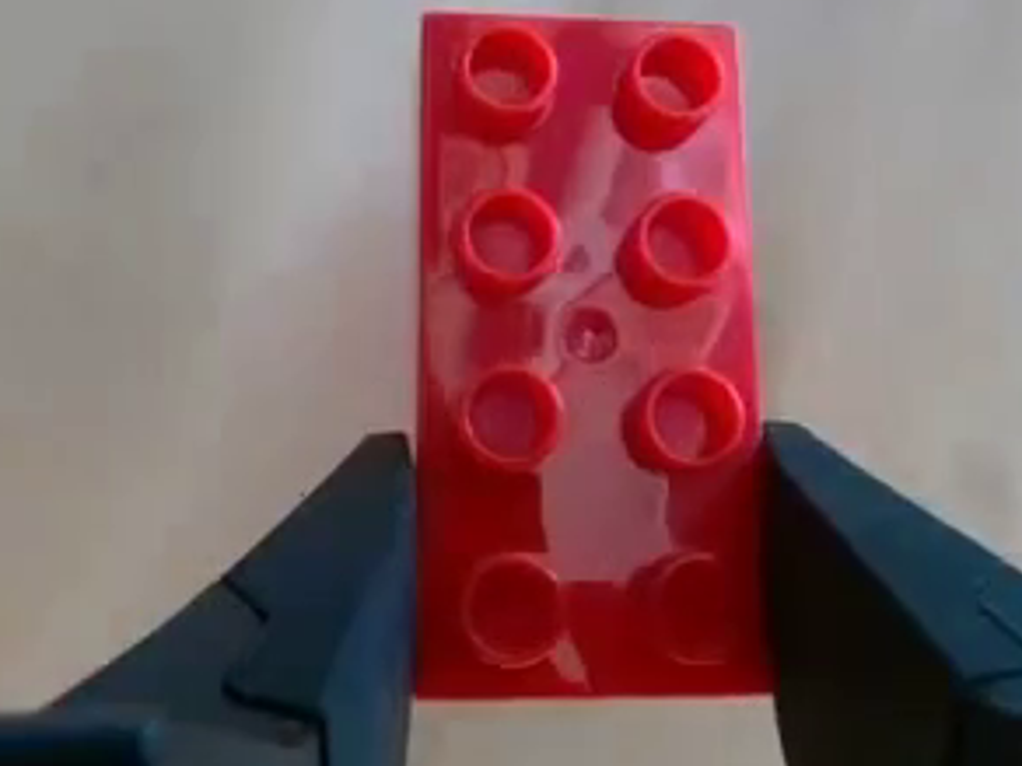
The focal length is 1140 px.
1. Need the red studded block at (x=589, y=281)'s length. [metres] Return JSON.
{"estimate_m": 0.06}
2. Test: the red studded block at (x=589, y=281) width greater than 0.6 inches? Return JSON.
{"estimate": true}
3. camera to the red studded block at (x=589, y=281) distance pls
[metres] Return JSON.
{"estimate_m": 0.10}
